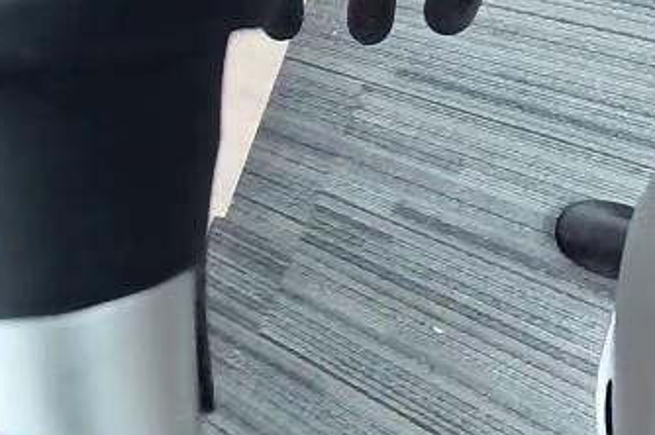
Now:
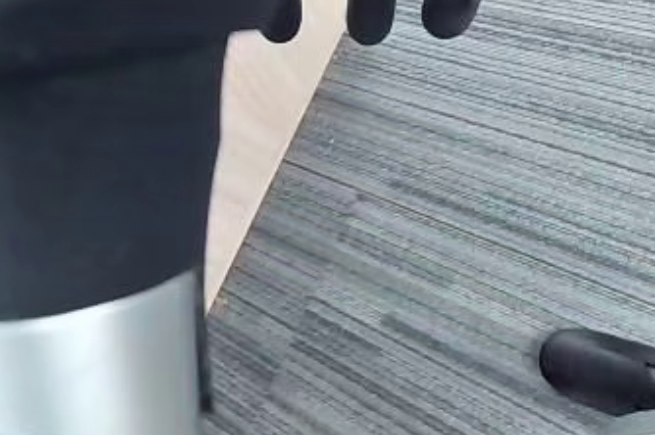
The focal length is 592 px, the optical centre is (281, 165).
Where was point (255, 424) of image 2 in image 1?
[269, 316]
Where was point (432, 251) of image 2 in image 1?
[441, 138]
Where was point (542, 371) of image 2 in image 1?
[558, 245]
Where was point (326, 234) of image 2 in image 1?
[332, 128]
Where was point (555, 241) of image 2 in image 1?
[567, 117]
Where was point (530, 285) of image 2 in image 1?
[542, 161]
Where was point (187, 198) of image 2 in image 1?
on the gripper
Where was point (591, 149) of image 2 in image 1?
[604, 22]
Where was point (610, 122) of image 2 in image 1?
out of view
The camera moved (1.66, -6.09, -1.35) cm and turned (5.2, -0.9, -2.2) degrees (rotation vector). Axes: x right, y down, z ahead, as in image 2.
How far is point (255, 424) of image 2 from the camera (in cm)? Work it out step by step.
In image 1: (269, 316)
Lens distortion: small
Without the rotation = (269, 316) rotated by (-5.2, 0.9, 2.2) degrees = (271, 374)
Shift in y = 374 - 424 = -50 px
Pixels from centre = 374 - 165 = 209 px
Depth = (focal length × move down - pixels from centre × move ahead) / shift = (592 × (-6.09) - 209 × (-1.35)) / (-50) = (-3605.28 - (-282.15)) / (-50) = -3323.13 / (-50) = 66.5 cm
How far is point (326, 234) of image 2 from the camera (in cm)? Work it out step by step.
In image 1: (332, 128)
Lens distortion: small
Without the rotation = (332, 128) rotated by (-5.2, 0.9, 2.2) degrees = (342, 184)
Shift in y = 184 - 234 = -50 px
Pixels from centre = 184 - 165 = 19 px
Depth = (focal length × move down - pixels from centre × move ahead) / shift = (592 × (-6.09) - 19 × (-1.35)) / (-50) = (-3605.28 - (-25.65)) / (-50) = -3579.63 / (-50) = 71.6 cm
